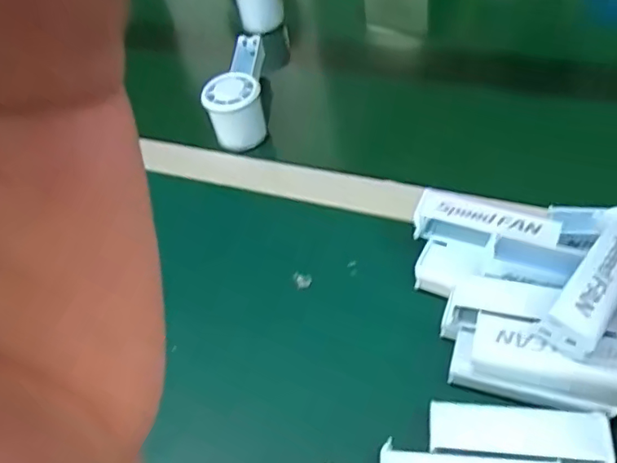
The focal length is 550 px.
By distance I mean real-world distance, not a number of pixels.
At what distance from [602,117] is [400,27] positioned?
37.9 cm

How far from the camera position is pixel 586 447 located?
0.309 metres

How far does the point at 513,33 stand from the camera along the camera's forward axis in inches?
46.60

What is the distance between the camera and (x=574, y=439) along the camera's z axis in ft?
1.023

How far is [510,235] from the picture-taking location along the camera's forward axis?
380mm

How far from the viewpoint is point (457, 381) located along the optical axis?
1.175 feet

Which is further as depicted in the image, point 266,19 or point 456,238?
point 266,19

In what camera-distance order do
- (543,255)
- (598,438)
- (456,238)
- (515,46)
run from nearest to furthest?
(598,438) < (543,255) < (456,238) < (515,46)

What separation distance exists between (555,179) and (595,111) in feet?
0.349

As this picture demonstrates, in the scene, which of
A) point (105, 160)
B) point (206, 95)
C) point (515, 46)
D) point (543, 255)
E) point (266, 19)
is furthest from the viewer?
point (515, 46)

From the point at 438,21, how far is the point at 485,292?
1036 millimetres

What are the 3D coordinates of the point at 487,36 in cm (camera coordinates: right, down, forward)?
(40.1, -43.6, 121.2)

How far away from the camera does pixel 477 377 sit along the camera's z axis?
0.349 meters

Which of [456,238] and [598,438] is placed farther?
[456,238]

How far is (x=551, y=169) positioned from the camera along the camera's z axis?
2.459 feet

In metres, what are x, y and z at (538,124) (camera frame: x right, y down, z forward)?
(0.319, -0.149, 0.750)

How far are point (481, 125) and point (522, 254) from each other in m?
0.451

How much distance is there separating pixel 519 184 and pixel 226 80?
0.445 meters

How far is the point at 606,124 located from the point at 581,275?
19.86 inches

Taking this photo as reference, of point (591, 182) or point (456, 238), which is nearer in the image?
point (456, 238)

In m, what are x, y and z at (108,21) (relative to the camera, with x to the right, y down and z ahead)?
(-0.028, -0.029, 0.077)

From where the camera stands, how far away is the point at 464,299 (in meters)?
0.359

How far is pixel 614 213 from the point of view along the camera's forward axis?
1.141 feet
